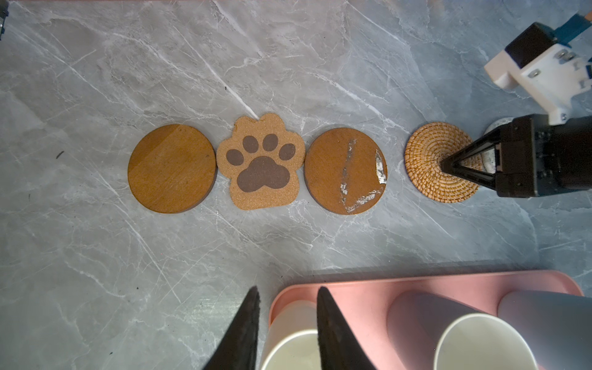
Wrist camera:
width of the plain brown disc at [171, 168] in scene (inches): 4.4
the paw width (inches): 4.5
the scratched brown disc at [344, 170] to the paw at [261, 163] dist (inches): 4.3
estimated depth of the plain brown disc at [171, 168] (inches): 10.4
